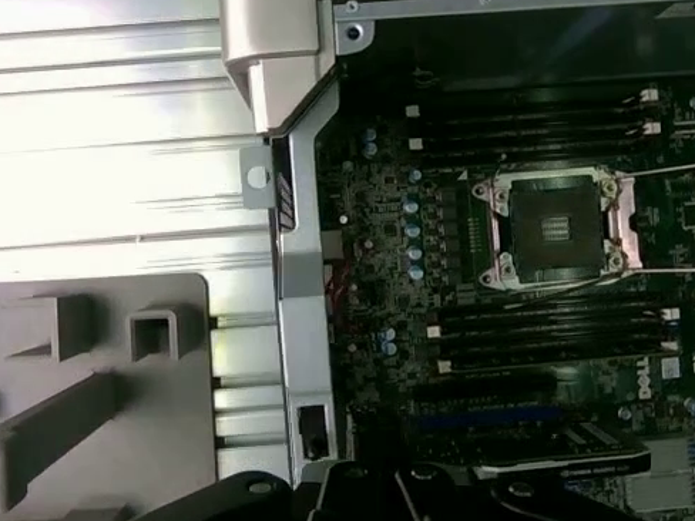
<question>Work out how much farther the spot at pixel (117, 303) lies from the camera than the spot at pixel (282, 353) does.
[a] 0.153 m
[b] 0.085 m
[c] 0.026 m
[d] 0.047 m</question>
<answer>[a] 0.153 m</answer>
<question>As seen in the photo, which lies farther from the camera: the spot at pixel (315, 366) or the spot at pixel (611, 204)?
[a] the spot at pixel (315, 366)
[b] the spot at pixel (611, 204)</question>
<answer>[b] the spot at pixel (611, 204)</answer>
<question>The spot at pixel (235, 242) is less than 0.2 m from camera, true?
[a] Yes
[b] No</question>
<answer>[b] No</answer>
<question>distance from camera to the spot at pixel (205, 463)?
[a] 0.206 m
[b] 0.367 m
[c] 0.115 m
[d] 0.656 m</question>
<answer>[b] 0.367 m</answer>
<question>Along the viewing direction, how far away is the spot at pixel (524, 111)?
[a] 0.354 m
[b] 0.136 m
[c] 0.219 m</question>
<answer>[a] 0.354 m</answer>
